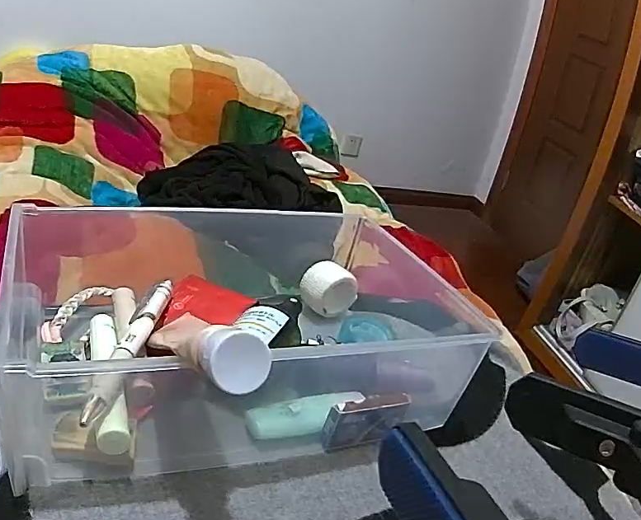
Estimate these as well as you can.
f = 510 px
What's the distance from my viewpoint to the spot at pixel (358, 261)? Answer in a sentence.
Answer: The photo places the spot at pixel (358, 261) at a depth of 395 millimeters.
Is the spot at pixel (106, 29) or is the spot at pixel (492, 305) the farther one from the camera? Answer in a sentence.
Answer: In this photo, of the spot at pixel (106, 29) and the spot at pixel (492, 305), the more distant one is the spot at pixel (492, 305).
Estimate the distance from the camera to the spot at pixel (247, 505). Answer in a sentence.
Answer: In this image, the depth of the spot at pixel (247, 505) is roughly 213 millimeters.
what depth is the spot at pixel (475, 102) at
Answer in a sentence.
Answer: The photo places the spot at pixel (475, 102) at a depth of 2326 millimeters.
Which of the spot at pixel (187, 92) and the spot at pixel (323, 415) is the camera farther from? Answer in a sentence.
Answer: Between the spot at pixel (187, 92) and the spot at pixel (323, 415), the greater distance from the camera belongs to the spot at pixel (187, 92).
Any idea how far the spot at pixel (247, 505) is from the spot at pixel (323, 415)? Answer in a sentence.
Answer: distance from the spot at pixel (247, 505) to the spot at pixel (323, 415) is roughly 57 millimeters
